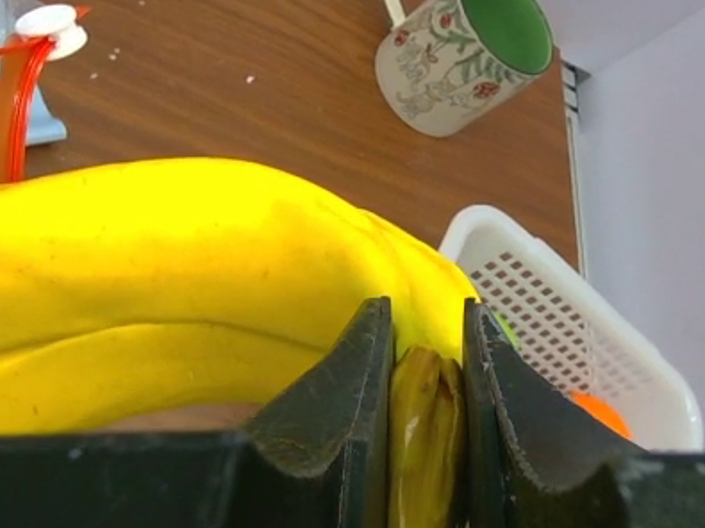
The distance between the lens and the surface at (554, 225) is 653 millimeters.
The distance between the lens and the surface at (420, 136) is 588 millimeters.
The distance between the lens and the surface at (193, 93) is 479 millimeters.
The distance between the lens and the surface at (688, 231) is 635 millimeters.
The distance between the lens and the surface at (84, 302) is 168 millimeters.
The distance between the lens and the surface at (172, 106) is 467 millimeters.
